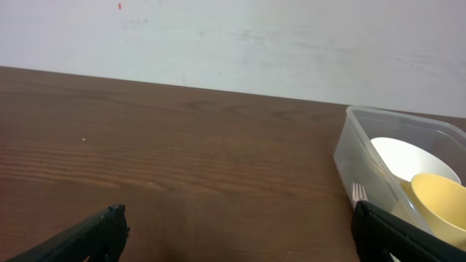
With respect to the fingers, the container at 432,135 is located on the right.
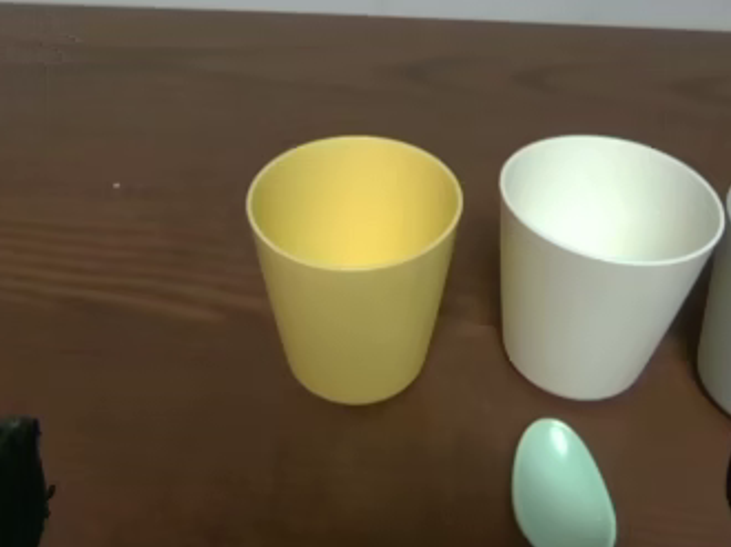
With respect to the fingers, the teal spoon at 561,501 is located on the right.
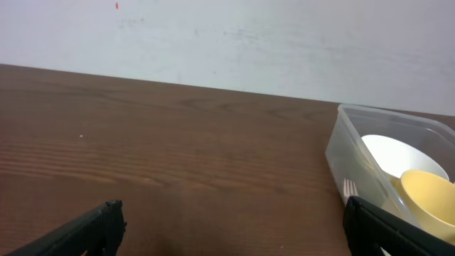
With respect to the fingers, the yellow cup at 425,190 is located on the right.
